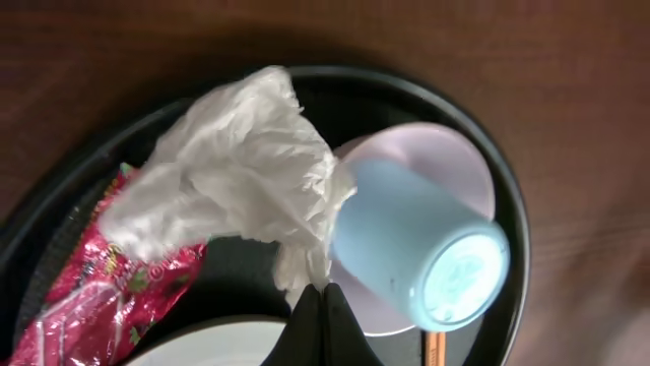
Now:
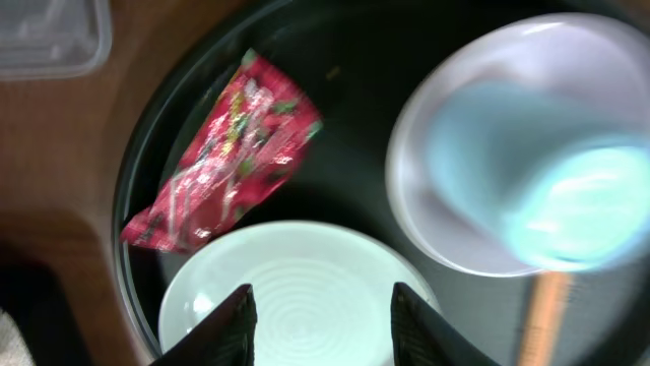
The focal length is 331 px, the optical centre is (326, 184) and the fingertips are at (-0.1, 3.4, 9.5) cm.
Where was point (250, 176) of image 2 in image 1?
[146, 289]
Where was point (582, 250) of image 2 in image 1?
[460, 312]
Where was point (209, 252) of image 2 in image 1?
out of view
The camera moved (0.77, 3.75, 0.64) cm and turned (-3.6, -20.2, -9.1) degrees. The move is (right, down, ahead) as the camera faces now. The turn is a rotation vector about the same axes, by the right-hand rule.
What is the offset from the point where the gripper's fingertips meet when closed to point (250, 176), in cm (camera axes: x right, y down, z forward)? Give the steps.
Same point in image 1: (146, 289)
Lens distortion: small
Without the rotation = (146, 289) rotated by (3.6, 20.2, 9.1) degrees = (268, 238)
Shift in y = 238 - 176 = 62 px
Pixels from centre = 238 - 184 = 54 px
Depth = (focal length × move down - pixels from centre × move ahead) / shift = (331 × 3.75 - 54 × 0.64) / 62 = (1241.25 - 34.56) / 62 = 1206.69 / 62 = 19.5 cm
Right of the camera = (x - centre x) × depth / focal length = (250 - 326) × 19.5 / 331 = -4.5 cm
Down from the camera = (y - centre y) × depth / focal length = (176 - 184) × 19.5 / 331 = -0.5 cm
Offset = (right, down, depth) - fingertips = (-4.5, -0.5, 19.5) - (-0.1, 3.4, 9.5) = (-4.4, -3.9, 10.0) cm
Between the fingers? no
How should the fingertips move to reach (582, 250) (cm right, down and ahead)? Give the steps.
Same point in image 1: (460, 312)
Lens distortion: small
Without the rotation = (460, 312) rotated by (3.6, 20.2, 9.1) degrees = (591, 349)
Shift in y = 349 - 250 = 99 px
Pixels from centre = 349 - 184 = 165 px
Depth = (focal length × move down - pixels from centre × move ahead) / shift = (331 × 3.75 - 165 × 0.64) / 99 = (1241.25 - 105.6) / 99 = 1135.65 / 99 = 11.5 cm
Right of the camera ≈ 9.1 cm
Down from the camera ≈ 2.3 cm
Offset = (right, down, depth) - fingertips = (9.1, 2.3, 11.5) - (-0.1, 3.4, 9.5) = (9.2, -1.1, 2.0) cm
Between the fingers? no
